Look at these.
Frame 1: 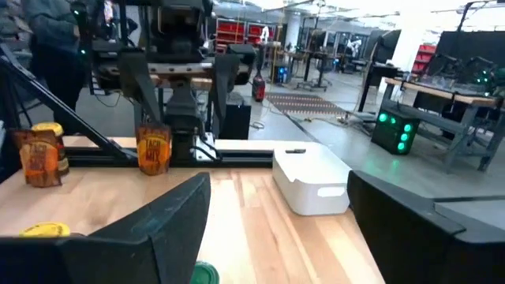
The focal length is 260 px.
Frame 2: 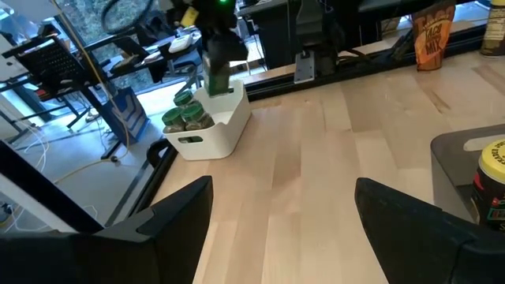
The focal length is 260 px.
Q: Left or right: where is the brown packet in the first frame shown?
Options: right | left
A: left
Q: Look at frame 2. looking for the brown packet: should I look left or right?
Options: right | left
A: right
